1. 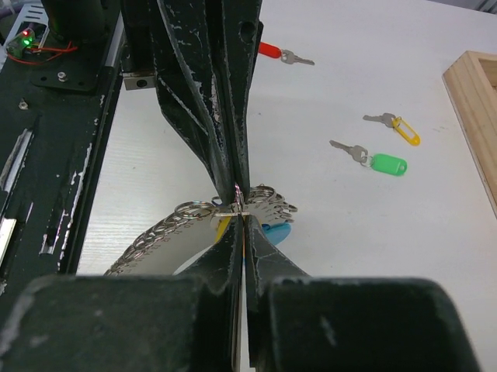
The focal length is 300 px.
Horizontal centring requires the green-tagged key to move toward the left.
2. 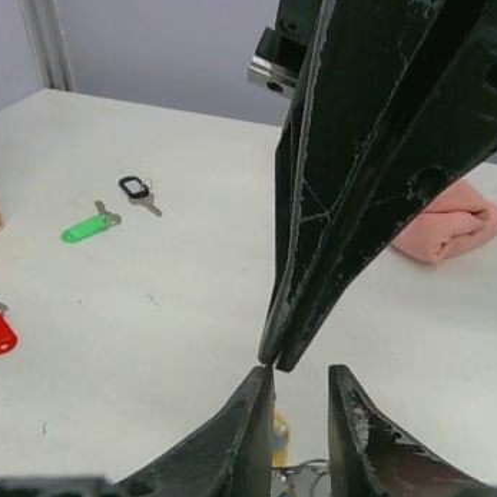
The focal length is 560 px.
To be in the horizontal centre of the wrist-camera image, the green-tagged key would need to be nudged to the right.
